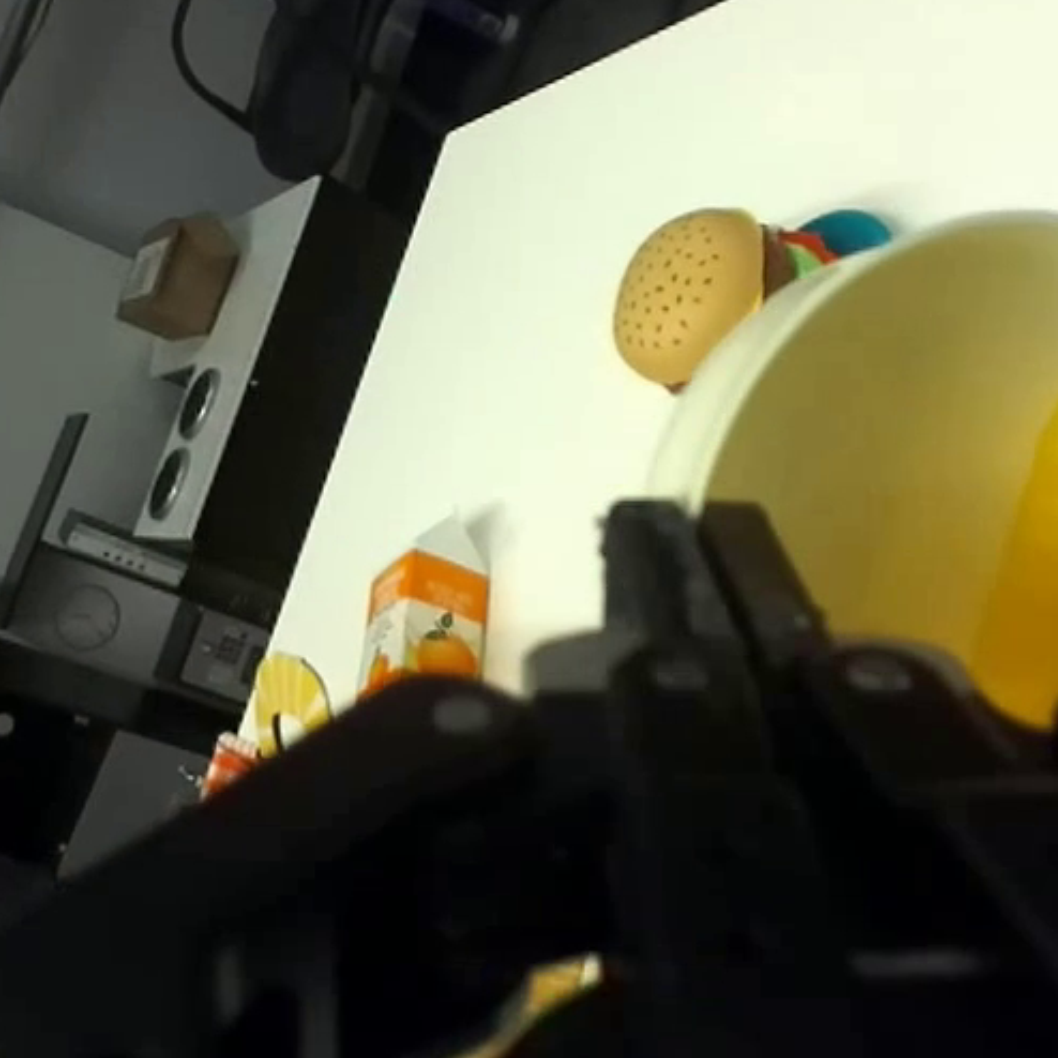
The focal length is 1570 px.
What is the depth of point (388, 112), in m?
2.581
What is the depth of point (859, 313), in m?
0.183
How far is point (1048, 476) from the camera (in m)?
0.192
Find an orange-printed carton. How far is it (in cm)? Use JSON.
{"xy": [427, 609], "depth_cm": 68.2}
